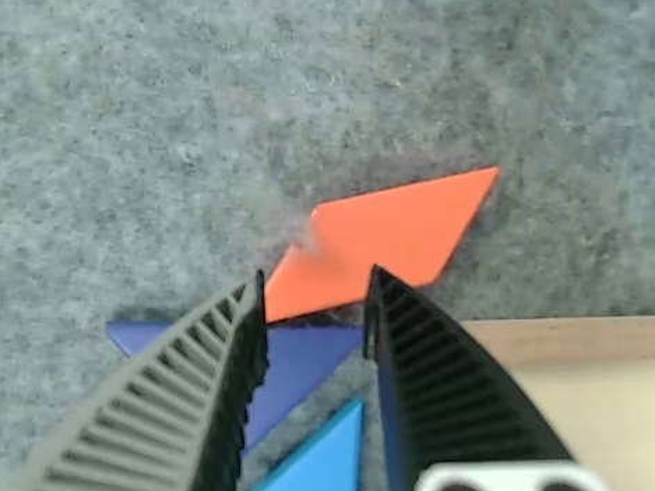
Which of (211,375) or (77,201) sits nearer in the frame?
(211,375)

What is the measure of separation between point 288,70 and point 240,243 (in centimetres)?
4.7

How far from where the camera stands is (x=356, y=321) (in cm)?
16.7

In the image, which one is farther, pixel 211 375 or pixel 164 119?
pixel 164 119

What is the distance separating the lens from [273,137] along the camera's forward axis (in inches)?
6.40

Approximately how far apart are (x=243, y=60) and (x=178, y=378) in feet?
0.30

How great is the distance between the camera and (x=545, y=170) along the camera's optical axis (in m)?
0.17

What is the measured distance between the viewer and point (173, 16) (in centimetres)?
15.9

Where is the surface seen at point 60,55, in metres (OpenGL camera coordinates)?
(-0.066, 0.047, -0.156)

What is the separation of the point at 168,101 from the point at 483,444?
114mm

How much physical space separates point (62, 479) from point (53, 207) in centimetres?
9.1

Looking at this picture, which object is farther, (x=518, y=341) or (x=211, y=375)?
(x=518, y=341)

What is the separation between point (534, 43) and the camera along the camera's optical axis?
6.61 inches

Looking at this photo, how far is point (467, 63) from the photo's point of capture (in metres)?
0.17

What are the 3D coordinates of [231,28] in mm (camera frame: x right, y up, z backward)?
(-25, 56, -160)

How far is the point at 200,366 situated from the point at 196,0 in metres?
0.10

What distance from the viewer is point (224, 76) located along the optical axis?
16.1 cm

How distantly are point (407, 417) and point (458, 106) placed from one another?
9.8 centimetres

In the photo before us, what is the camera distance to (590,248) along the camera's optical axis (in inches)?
6.80

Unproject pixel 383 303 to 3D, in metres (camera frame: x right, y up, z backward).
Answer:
(0.011, -0.011, -0.124)

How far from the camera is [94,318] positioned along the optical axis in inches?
6.32
